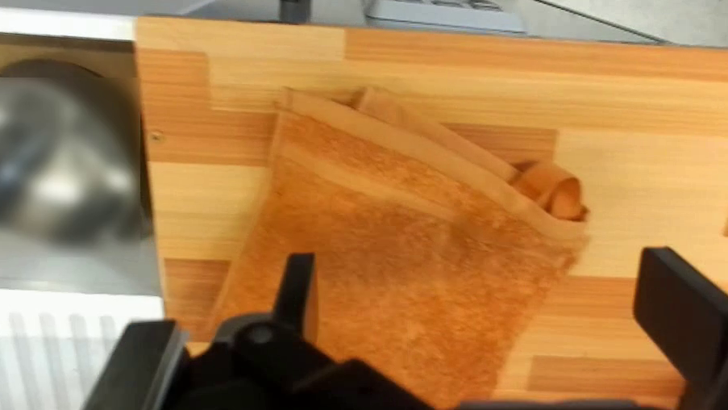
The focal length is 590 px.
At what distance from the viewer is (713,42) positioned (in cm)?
88.2

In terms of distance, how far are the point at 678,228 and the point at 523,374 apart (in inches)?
5.56

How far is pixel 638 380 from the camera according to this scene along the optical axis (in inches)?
16.27

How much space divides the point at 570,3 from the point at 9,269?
0.784 meters

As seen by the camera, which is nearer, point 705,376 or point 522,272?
point 705,376

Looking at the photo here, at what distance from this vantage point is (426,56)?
0.308 m

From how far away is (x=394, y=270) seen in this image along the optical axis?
0.331 meters

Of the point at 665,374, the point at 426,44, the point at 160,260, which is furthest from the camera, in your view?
the point at 665,374

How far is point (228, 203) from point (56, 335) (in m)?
0.147

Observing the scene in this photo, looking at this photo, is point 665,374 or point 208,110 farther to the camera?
point 665,374

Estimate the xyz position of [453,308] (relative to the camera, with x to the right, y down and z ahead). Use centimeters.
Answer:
(5.1, 6.0, 33.8)

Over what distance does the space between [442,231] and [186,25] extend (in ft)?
0.557

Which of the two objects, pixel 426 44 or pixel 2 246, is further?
pixel 2 246

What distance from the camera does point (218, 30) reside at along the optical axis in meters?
0.300

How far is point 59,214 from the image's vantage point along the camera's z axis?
15.48 inches

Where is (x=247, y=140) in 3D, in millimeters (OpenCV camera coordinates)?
(-63, -35, 323)

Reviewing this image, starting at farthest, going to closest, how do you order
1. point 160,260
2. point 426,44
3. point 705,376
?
point 160,260, point 426,44, point 705,376

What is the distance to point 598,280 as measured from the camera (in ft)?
1.233

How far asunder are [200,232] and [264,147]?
0.213 feet

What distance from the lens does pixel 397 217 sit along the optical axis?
32.3cm

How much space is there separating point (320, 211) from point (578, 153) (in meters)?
0.151

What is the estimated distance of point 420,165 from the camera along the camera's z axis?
315mm

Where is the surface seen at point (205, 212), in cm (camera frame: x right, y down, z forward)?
(-9.0, 0.4, 34.0)
